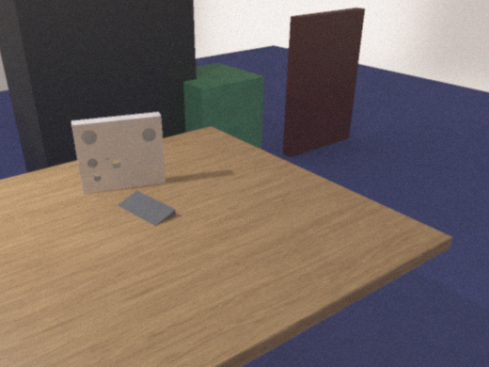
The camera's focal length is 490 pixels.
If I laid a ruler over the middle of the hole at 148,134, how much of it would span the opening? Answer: around 0.033 m
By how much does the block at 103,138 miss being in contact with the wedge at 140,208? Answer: around 0.052 m
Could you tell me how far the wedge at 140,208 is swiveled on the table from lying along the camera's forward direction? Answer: around 49 degrees
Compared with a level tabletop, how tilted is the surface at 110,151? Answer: around 90 degrees
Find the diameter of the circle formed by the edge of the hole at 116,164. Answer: around 0.020 m
